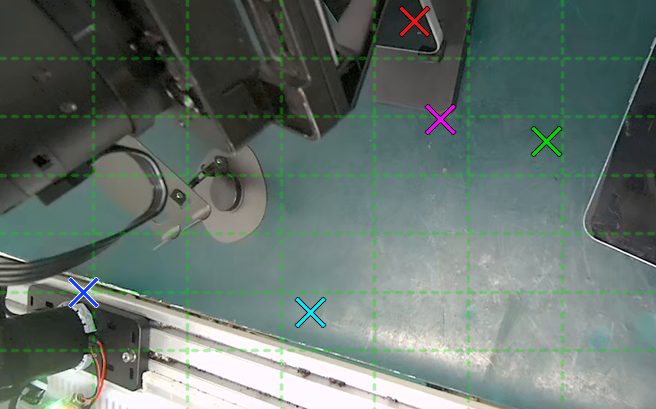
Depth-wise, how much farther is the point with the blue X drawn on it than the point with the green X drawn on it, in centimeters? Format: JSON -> {"value_cm": 29.7}
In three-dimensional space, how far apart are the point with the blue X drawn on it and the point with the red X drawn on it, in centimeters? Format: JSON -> {"value_cm": 47.8}
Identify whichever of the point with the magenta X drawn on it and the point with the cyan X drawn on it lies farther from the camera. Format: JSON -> {"value": "point with the cyan X drawn on it"}
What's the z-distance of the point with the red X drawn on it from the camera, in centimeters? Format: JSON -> {"value_cm": 25.3}
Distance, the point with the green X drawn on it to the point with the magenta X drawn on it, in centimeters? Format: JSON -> {"value_cm": 7.6}
